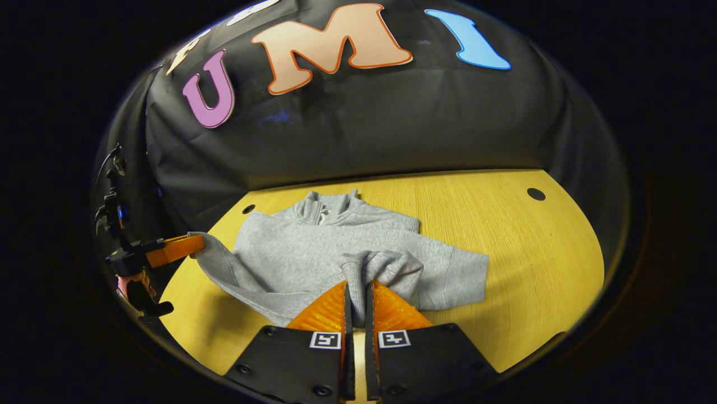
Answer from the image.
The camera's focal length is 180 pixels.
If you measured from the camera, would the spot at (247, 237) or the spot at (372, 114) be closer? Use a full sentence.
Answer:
Checking the spot at (247, 237) against the spot at (372, 114), the one with less depth is the spot at (247, 237).
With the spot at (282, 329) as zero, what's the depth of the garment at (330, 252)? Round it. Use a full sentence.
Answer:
Seen from the camera, the garment at (330, 252) lies further off than the spot at (282, 329) by about 0.23 m.
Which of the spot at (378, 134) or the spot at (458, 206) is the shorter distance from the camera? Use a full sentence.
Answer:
The nearer to the camera, of the spot at (378, 134) and the spot at (458, 206), is the spot at (458, 206).
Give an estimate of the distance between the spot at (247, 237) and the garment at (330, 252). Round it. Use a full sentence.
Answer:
A string stretched from the spot at (247, 237) to the garment at (330, 252) would measure 0.19 m.
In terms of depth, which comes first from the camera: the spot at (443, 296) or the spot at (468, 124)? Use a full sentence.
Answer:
Of the spot at (443, 296) and the spot at (468, 124), the one in front from the camera's view is the spot at (443, 296).
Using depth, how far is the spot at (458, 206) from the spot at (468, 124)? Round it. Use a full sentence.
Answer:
The straight-line distance between the spot at (458, 206) and the spot at (468, 124) is 0.24 m.
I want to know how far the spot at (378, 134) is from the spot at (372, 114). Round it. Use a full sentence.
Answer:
Measured in 3D, the distance from the spot at (378, 134) to the spot at (372, 114) is 0.06 m.
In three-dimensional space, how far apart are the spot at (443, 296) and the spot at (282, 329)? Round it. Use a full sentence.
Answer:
Going straight from the spot at (443, 296) to the spot at (282, 329) covers 0.20 m.
